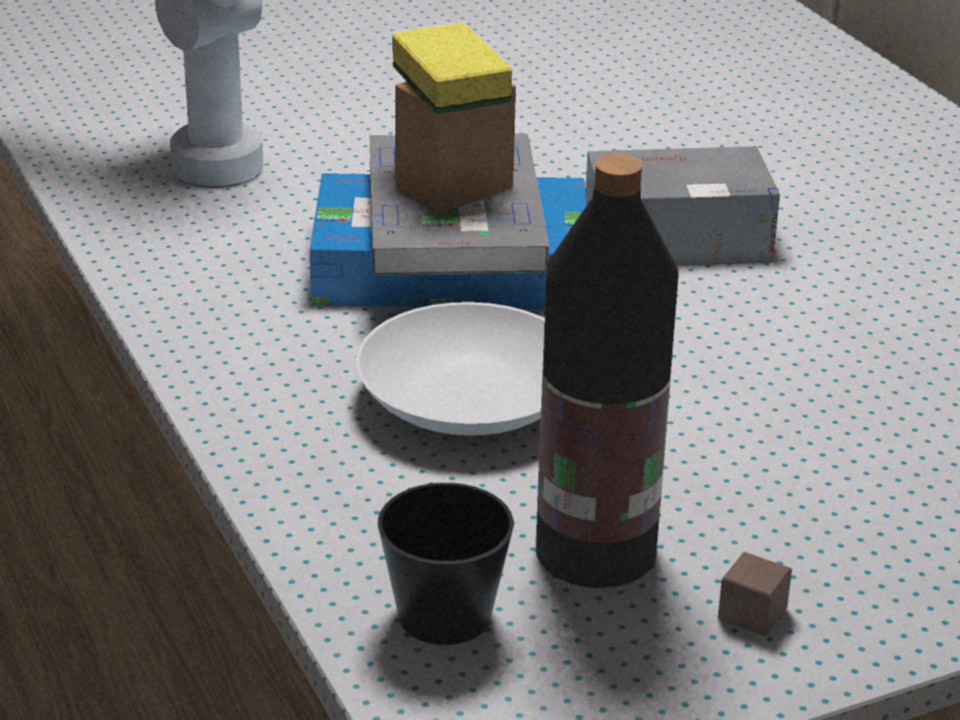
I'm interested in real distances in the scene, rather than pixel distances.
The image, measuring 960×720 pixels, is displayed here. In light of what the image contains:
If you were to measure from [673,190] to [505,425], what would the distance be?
0.356 meters

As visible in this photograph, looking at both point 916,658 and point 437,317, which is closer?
point 916,658

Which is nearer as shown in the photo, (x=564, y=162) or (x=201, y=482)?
(x=201, y=482)

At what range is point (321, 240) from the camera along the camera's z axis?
1.749m

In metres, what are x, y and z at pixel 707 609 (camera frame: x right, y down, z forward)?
(0.158, 0.174, 1.423)

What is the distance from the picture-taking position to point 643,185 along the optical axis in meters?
1.815

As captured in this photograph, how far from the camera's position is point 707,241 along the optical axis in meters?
1.824

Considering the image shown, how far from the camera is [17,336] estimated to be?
351.0 cm

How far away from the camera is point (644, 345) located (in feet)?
4.396

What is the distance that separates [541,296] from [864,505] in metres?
0.366

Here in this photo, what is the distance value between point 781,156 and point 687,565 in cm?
67.9

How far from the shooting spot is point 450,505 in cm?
141.2

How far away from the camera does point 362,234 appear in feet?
5.771

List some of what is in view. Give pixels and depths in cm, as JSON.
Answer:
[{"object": "box", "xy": [706, 202], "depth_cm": 180.3}, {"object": "sponge", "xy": [451, 68], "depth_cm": 168.0}]

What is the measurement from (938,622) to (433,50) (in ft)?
2.098

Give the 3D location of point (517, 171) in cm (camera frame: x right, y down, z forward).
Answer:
(3.3, -16.7, 181.0)

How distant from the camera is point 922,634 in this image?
140.4cm

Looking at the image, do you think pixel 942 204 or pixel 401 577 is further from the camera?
pixel 942 204
